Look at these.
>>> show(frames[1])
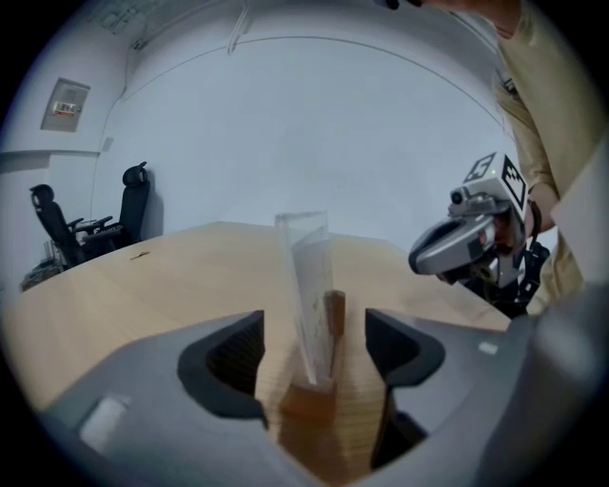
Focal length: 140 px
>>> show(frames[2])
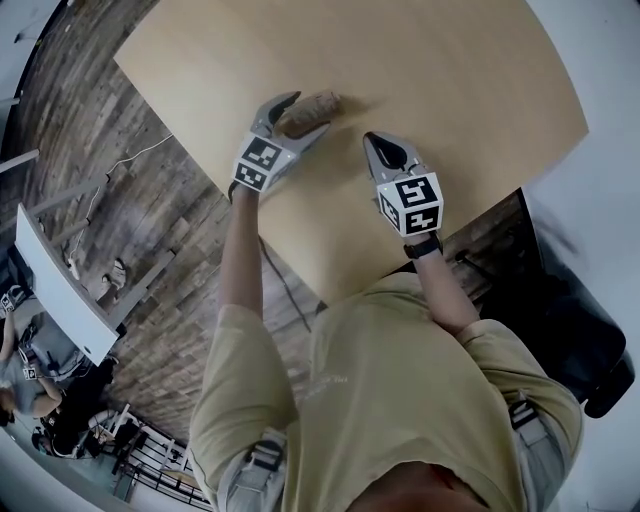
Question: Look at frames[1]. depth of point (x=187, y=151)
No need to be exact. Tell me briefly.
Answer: Roughly 669 mm from the viewpoint.

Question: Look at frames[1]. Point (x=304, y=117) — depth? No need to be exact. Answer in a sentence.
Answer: It's roughly 635 mm from the lens.

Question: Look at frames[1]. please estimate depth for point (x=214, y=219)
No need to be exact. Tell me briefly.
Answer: Depth: 784 mm.

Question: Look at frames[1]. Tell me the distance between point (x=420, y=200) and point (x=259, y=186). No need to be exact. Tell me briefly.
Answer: Just about 946 mm.

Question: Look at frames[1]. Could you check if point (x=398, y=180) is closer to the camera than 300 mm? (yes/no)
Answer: no

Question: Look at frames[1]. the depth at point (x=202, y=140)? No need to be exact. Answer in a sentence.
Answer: The camera is 655 mm from point (x=202, y=140).

